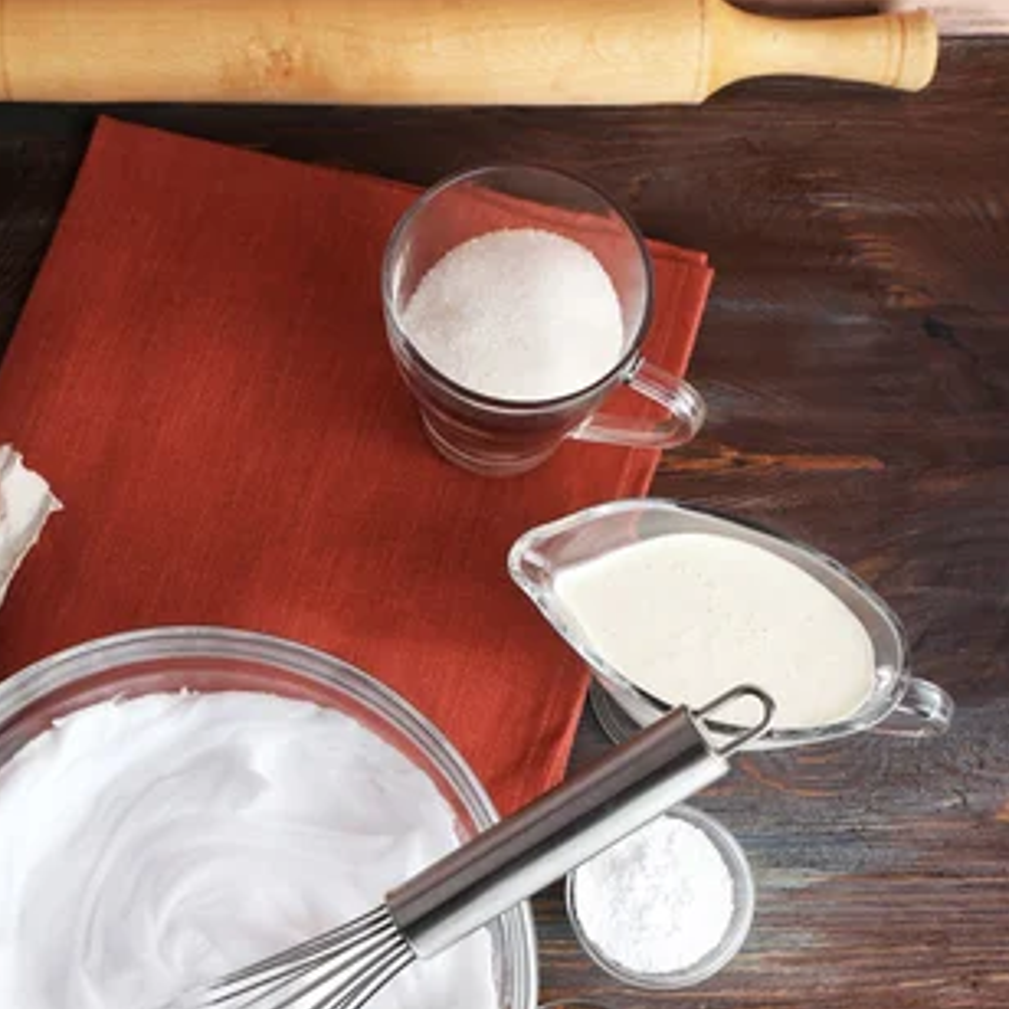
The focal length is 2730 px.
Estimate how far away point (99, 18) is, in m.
0.934
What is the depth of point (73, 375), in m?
0.950
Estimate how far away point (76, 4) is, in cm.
93.5
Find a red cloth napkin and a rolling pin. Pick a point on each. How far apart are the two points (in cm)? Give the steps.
Red cloth napkin: at (280, 447), depth: about 95.0 cm
Rolling pin: at (345, 44), depth: about 93.7 cm
Difference across the image: about 13.9 cm
Depth difference = 95.0 - 93.7 = 1.3 cm
Total distance = sqrt(difference across the image^2 + depth difference^2) = sqrt(13.9^2 + 1.3^2) = 14.0 cm
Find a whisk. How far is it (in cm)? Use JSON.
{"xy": [368, 954], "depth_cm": 82.6}
